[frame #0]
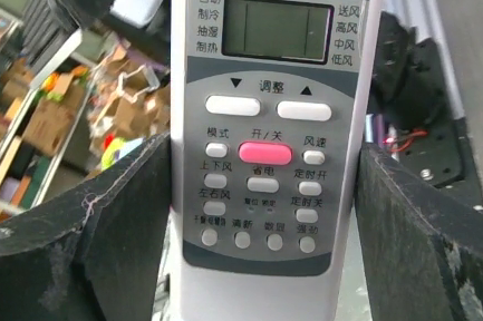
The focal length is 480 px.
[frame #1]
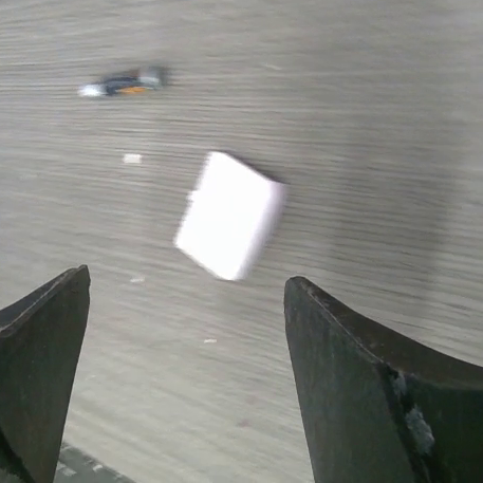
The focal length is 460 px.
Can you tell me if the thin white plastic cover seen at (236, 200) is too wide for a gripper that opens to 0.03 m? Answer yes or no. Yes.
